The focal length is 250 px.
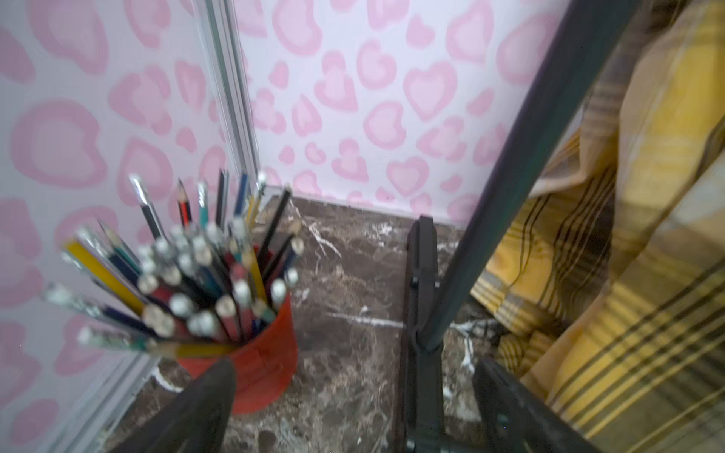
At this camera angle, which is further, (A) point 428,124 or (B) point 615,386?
(A) point 428,124

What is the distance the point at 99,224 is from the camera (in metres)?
0.257

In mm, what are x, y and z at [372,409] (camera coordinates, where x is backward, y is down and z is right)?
(-240, 164, 18)

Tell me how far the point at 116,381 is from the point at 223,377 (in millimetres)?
267

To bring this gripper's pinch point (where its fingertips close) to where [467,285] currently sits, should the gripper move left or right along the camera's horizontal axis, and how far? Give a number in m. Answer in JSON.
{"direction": "right", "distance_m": 0.083}

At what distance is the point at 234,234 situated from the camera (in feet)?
0.445

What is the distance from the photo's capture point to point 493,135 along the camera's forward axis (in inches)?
15.18

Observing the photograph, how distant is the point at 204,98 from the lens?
1.190ft

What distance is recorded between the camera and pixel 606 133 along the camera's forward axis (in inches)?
9.56

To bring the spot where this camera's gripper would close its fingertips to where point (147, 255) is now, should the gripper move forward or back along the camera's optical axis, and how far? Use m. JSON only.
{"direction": "forward", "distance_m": 0.028}

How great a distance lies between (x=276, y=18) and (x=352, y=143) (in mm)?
189

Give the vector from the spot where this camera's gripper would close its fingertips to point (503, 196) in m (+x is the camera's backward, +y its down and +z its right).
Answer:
(-0.043, -0.065, 0.081)

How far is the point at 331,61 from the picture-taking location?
0.364m

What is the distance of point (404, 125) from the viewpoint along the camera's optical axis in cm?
39.8

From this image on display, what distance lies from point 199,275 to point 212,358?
6.2 cm

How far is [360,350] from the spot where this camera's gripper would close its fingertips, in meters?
0.199

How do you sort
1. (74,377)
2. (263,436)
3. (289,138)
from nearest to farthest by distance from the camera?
1. (263,436)
2. (74,377)
3. (289,138)

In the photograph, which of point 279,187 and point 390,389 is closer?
point 390,389

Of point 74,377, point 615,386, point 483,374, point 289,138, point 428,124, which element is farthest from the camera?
point 289,138

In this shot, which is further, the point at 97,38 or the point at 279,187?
the point at 279,187

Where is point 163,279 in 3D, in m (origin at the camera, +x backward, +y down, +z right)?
(-0.120, 0.024, -0.090)

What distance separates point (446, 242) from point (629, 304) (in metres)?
0.233

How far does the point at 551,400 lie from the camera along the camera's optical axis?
20.9cm

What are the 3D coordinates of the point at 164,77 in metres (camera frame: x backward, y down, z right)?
(-0.298, -0.164, -0.223)

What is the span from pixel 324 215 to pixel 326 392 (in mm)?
253

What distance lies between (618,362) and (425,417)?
144mm

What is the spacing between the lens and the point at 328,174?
1.562 feet
